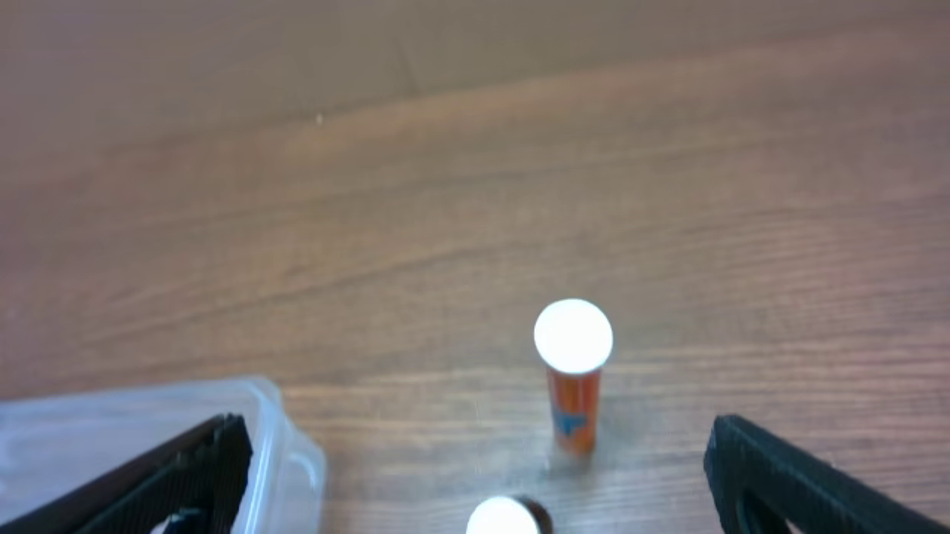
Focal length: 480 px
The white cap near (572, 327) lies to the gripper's right.
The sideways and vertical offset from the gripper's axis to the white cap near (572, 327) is 1.8 inches to the right and 1.9 inches down.
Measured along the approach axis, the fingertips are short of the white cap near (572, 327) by 4.7 inches.
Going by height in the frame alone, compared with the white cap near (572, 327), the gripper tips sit lower.
